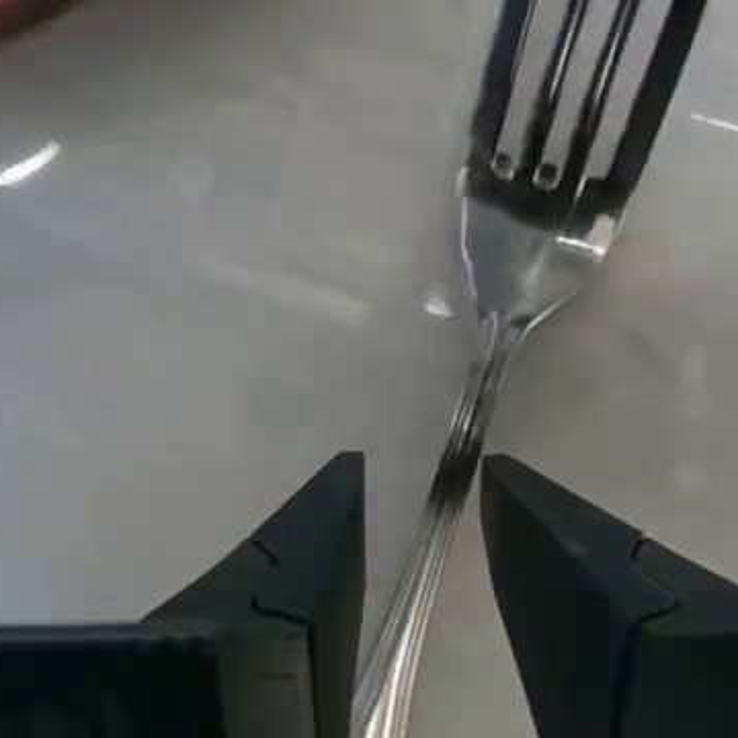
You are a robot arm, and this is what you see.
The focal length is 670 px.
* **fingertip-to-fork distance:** 4.7cm.
